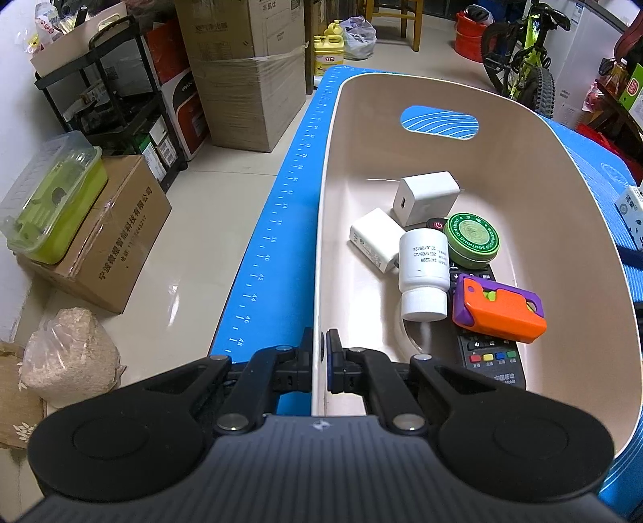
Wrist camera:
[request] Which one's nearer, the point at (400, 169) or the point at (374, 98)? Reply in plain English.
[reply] The point at (374, 98) is closer to the camera.
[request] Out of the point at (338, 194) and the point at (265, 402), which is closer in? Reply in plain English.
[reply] That would be the point at (265, 402).
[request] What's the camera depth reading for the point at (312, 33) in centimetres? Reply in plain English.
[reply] Approximately 96.3 cm.
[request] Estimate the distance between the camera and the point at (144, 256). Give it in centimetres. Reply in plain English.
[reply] About 77.2 cm from the camera.
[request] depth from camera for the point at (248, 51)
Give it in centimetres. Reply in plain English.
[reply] Maybe 66.5 cm.
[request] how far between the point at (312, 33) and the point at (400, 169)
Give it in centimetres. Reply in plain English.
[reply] The distance is about 107.3 cm.
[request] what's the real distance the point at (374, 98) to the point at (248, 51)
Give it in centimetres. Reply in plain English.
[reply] Straight line: 66.3 cm.
